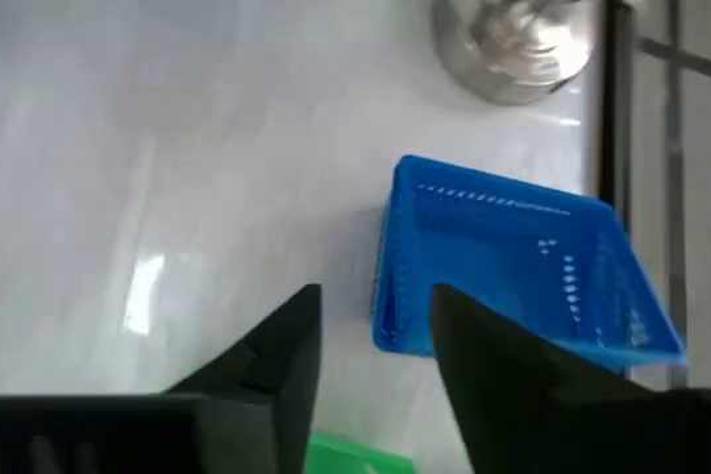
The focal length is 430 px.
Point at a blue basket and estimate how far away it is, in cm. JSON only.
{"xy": [523, 242], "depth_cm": 32.8}
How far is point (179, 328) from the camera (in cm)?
27.1
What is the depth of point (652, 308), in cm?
24.9
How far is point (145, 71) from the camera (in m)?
0.29
